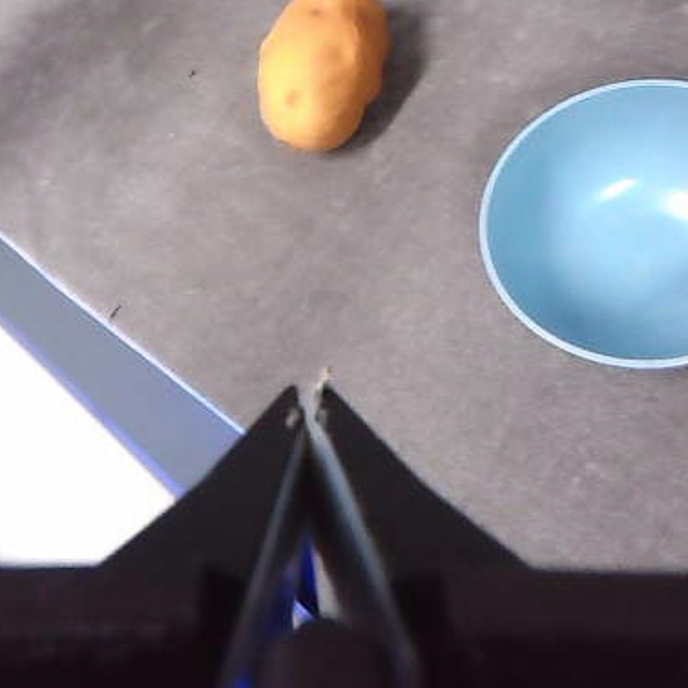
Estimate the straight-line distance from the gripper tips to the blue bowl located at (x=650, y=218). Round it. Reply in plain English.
Straight-line range from the fingertips to the blue bowl located at (x=650, y=218): 29 centimeters.

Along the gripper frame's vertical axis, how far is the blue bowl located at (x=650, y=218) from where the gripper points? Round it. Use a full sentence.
In the end effector's frame, the vertical correction needed to align with the blue bowl located at (x=650, y=218) is 5 centimeters down.

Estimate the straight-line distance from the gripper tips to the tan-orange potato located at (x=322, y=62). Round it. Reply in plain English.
Straight-line range from the fingertips to the tan-orange potato located at (x=322, y=62): 31 centimeters.

